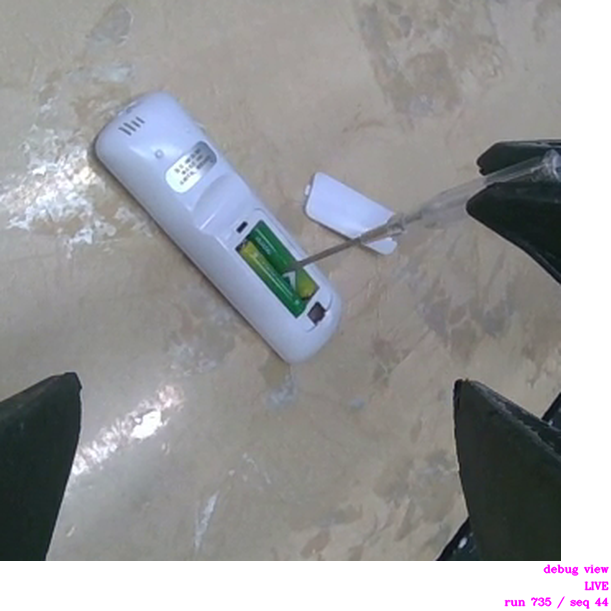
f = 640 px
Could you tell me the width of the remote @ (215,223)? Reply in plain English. Around 42 mm, I'd say.
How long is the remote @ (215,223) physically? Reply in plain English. I'd put the remote @ (215,223) at 142 mm.
